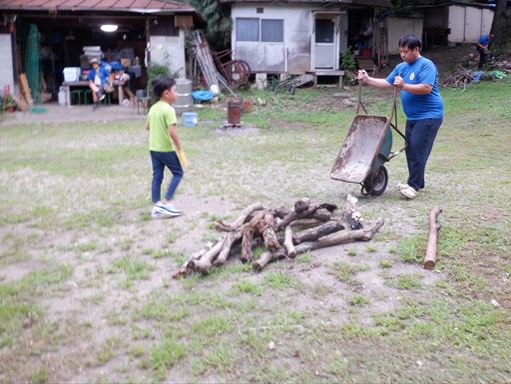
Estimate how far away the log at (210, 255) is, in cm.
414.8
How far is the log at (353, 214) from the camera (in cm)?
501.2
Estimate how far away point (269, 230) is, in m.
4.543
